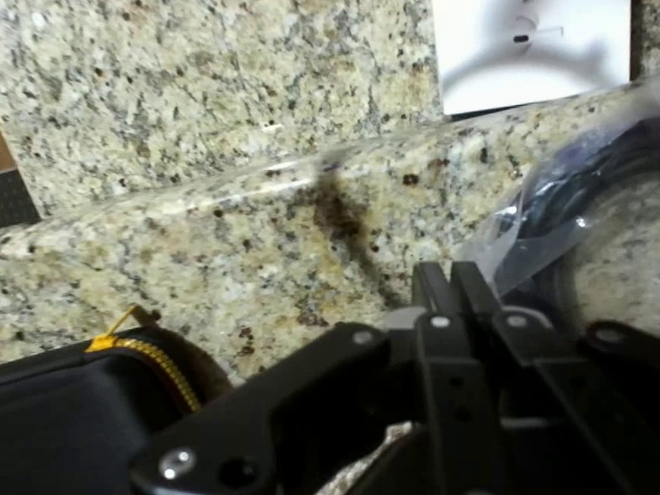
depth of the bottom counter at [218, 75]
A) 13.8 centimetres B) 37.0 centimetres C) 8.4 centimetres D) 22.6 centimetres
-> B
What's the distance from my viewpoint to pixel [620, 419]?
A) 8.8 centimetres B) 25.4 centimetres C) 17.8 centimetres D) 12.5 centimetres
-> A
Along the viewing direction, how far away is pixel [187, 184]?
A) 149.6 centimetres B) 31.5 centimetres C) 326.1 centimetres D) 68.6 centimetres
-> B
Let me know the depth of pixel [204, 174].
A) 22.5 centimetres B) 39.7 centimetres C) 70.0 centimetres D) 12.7 centimetres
-> B
Estimate the camera's range to pixel [525, 439].
A) 9.3 centimetres B) 13.7 centimetres
-> A
